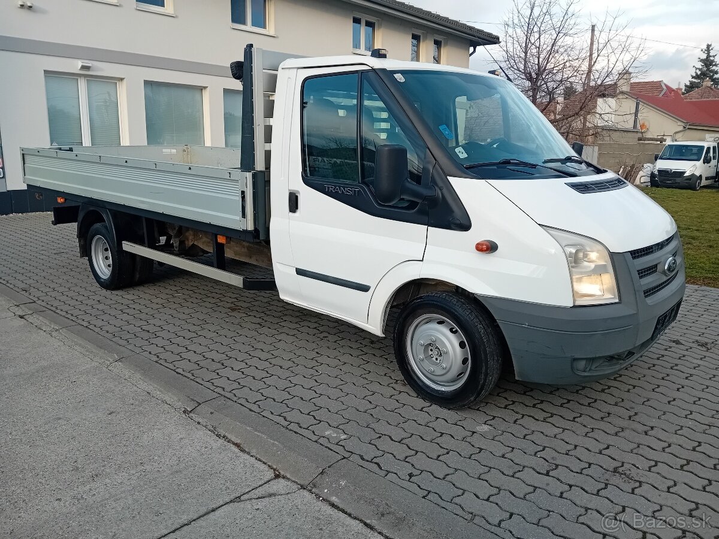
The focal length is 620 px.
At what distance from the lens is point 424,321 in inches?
166

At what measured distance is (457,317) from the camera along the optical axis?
395 cm

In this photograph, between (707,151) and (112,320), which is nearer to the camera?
(112,320)

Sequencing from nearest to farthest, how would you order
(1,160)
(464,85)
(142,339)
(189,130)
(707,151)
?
(464,85) → (142,339) → (1,160) → (189,130) → (707,151)

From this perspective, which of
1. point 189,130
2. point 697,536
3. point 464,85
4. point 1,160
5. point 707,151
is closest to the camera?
point 697,536

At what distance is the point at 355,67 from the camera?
14.4 ft

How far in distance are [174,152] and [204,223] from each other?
357 centimetres

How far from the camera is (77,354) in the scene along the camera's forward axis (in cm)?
525

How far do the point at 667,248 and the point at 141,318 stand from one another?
4.81 m

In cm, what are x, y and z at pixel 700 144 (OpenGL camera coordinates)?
(1423, 523, -2567)

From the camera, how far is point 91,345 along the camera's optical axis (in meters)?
5.45

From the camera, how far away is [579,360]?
12.2 feet

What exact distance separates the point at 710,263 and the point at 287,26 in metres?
12.8

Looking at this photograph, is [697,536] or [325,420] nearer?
[697,536]

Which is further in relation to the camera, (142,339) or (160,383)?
(142,339)

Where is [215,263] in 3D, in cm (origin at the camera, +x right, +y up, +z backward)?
(-136, 5, -582)

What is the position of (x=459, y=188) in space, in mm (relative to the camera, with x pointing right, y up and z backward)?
(630, 510, -3865)

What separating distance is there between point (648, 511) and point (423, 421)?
1.43 meters

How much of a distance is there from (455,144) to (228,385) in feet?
7.91

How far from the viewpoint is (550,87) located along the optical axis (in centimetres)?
1683

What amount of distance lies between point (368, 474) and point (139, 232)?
454 centimetres

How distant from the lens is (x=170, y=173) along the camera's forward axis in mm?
5711

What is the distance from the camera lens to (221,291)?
7.29 meters
